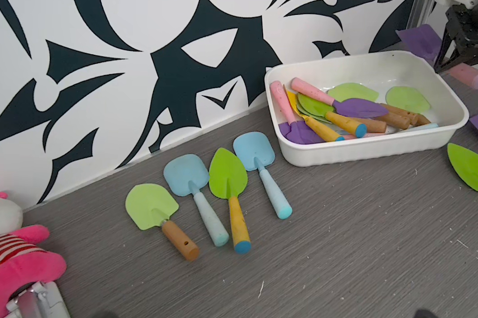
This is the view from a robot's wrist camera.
Find the true width of the white storage box near 391,69. Round it. -> around 35 centimeters
How far off is the white storage box near 391,69 from whoever took this picture? Round it. -> around 69 centimeters
